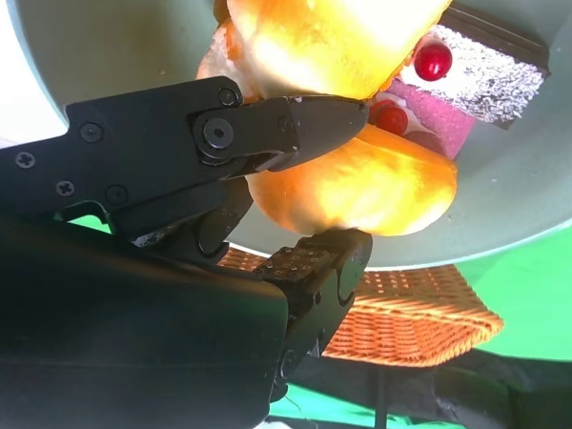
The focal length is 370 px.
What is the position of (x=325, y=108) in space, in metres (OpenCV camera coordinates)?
(0.013, -0.036, 0.125)

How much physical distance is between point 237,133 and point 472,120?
116mm

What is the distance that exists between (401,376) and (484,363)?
0.648 ft

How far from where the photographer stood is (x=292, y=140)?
0.11m

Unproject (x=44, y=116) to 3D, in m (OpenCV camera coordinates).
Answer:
(-0.165, -0.067, 0.252)

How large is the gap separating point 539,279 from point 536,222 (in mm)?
284

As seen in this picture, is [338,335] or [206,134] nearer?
[206,134]

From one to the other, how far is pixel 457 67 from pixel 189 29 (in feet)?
0.38

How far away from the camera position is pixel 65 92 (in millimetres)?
124

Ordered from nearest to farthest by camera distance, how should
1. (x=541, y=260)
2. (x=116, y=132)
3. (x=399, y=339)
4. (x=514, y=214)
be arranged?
(x=116, y=132) < (x=514, y=214) < (x=541, y=260) < (x=399, y=339)

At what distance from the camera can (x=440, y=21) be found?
135mm

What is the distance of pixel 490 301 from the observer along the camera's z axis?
439mm

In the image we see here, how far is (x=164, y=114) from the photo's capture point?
0.317 feet

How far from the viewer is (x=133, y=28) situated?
5.70 inches

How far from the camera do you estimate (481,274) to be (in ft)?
1.25

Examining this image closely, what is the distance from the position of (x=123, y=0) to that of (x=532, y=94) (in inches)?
6.42

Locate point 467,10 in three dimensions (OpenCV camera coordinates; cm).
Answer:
(7.3, -8.3, 14.5)

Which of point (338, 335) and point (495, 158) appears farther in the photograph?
point (338, 335)

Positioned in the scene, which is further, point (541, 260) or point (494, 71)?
point (541, 260)

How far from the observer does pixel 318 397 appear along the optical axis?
823 millimetres

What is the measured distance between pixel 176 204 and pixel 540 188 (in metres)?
0.15

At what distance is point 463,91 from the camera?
5.90 inches

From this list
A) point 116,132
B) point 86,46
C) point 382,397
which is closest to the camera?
point 116,132
